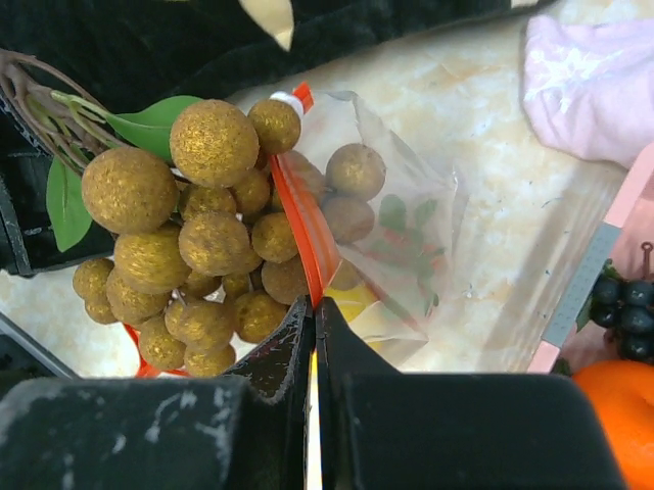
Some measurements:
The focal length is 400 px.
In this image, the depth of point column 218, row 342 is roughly 6 in.
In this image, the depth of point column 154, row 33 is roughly 14 in.
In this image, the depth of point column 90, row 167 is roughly 5 in.
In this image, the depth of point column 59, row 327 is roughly 19 in.
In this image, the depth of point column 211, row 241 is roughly 5 in.
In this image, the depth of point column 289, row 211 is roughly 5 in.
